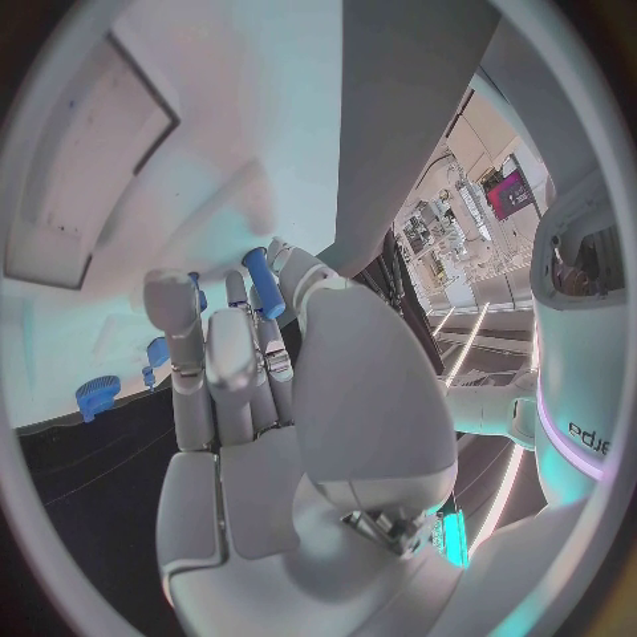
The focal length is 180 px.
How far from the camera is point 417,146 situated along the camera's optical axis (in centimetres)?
13.4

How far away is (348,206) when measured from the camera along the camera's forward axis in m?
0.172

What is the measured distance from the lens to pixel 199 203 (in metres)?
0.070

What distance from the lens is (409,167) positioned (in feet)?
0.536

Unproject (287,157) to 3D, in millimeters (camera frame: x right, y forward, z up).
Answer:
(-14, 82, 70)

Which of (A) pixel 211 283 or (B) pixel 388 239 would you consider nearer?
(A) pixel 211 283

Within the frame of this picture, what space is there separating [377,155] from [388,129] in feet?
0.077

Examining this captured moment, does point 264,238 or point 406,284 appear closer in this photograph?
point 264,238

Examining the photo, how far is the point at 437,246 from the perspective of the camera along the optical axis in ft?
9.252

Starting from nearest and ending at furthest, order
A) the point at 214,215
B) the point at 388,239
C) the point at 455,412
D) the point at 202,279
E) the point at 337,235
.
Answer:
the point at 214,215, the point at 202,279, the point at 337,235, the point at 455,412, the point at 388,239

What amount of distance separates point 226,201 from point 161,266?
4.9cm

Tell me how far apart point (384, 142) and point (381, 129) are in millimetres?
16

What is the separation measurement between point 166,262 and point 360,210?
0.200 meters

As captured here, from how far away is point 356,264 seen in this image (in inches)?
18.64

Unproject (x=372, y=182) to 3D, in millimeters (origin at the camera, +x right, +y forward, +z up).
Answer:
(60, 155, 109)

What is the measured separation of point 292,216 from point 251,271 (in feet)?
0.156

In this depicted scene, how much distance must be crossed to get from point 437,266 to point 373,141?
383.4cm

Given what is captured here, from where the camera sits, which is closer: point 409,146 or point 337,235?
point 409,146

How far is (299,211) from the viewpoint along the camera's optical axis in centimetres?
13.2

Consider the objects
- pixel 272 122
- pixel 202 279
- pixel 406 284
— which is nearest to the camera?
pixel 272 122

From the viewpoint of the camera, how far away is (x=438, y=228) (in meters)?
2.666

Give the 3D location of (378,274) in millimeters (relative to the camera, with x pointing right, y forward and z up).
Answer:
(272, 694, 142)

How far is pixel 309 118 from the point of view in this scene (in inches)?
2.65
